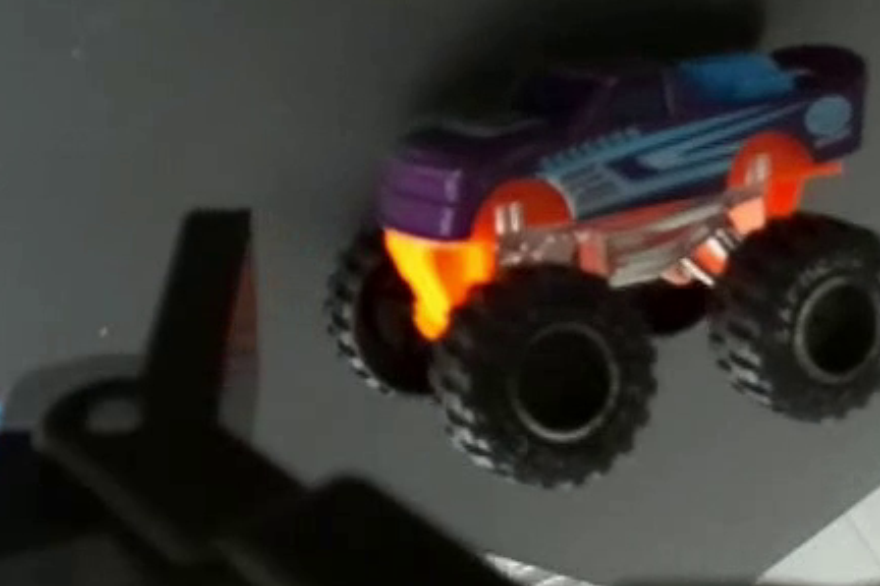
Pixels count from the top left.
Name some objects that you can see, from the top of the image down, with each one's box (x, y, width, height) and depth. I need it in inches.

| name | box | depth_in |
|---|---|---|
| black round object | [324, 228, 108, 167] | 8.3 |
| black round object | [430, 267, 226, 219] | 7.0 |
| black round object | [621, 283, 88, 57] | 8.2 |

